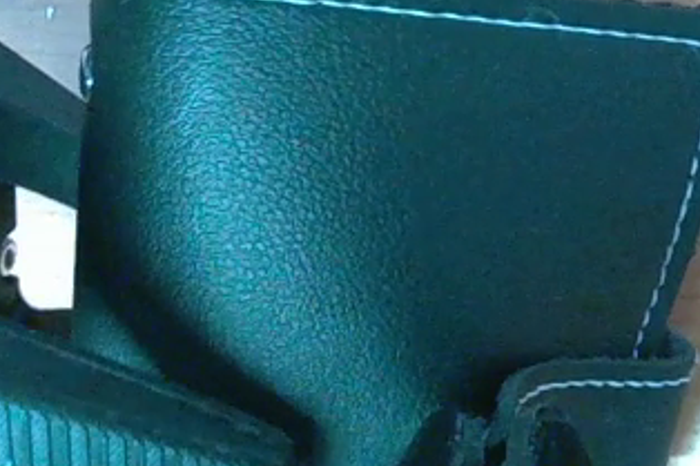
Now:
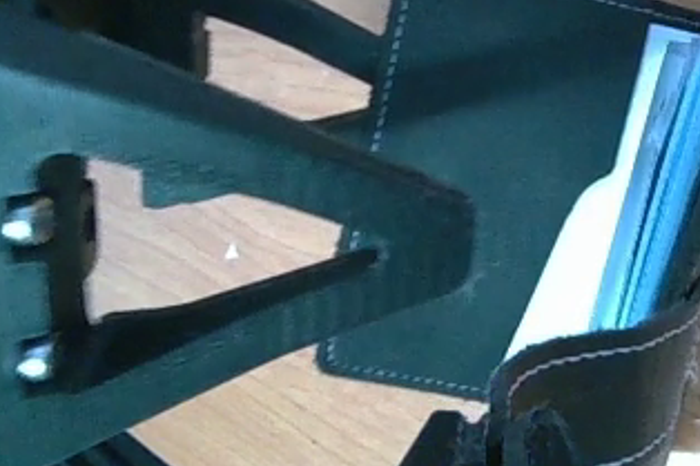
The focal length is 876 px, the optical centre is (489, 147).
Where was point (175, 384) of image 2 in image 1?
moved
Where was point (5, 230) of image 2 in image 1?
out of view
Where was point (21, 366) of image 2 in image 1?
out of view
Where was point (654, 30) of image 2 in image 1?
moved
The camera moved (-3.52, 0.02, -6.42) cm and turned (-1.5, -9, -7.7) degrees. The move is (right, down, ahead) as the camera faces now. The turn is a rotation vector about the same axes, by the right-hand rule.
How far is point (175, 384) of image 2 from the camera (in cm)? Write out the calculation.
In image 1: it moved, so can't triangulate
Depth by eye ≈ 12.9 cm
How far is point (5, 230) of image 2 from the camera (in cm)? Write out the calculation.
In image 1: out of view, so can't triangulate
Depth by eye ≈ 11.3 cm
